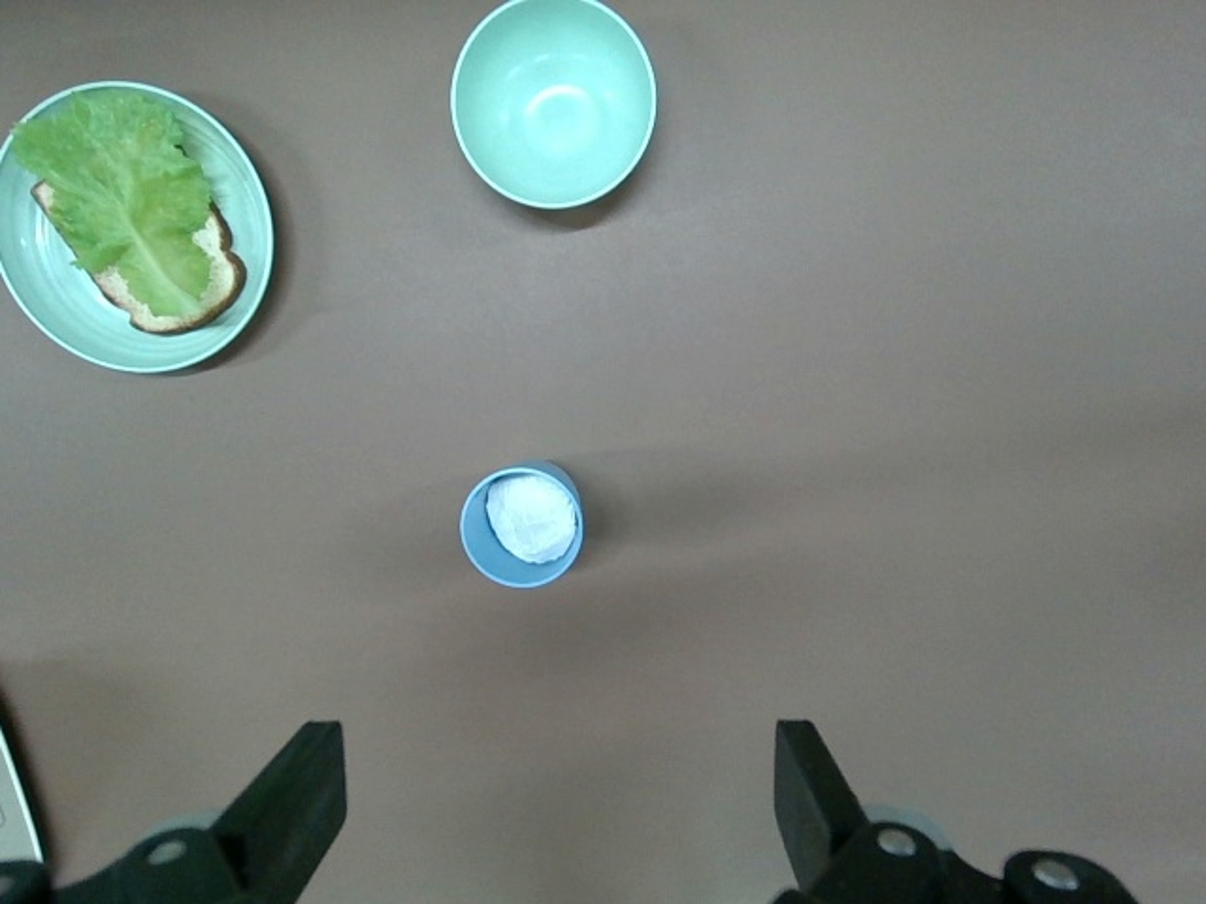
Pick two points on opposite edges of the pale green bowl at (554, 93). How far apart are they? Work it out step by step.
True span ≈ 13.5 cm
Edges: (451, 104), (654, 104)
Span in the image = 654 - 451 = 203 px
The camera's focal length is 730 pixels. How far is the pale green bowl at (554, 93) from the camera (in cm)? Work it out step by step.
Depth = focal length · true span / span in the image = 730 · 13.5 / 203 = 48.5 cm
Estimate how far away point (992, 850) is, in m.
0.62
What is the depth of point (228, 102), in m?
0.52
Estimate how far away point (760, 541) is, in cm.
57.1
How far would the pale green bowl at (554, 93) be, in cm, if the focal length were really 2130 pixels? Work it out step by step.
Depth = focal length · true span / span in the image = 2130 · 13.5 / 203 = 141.7 cm
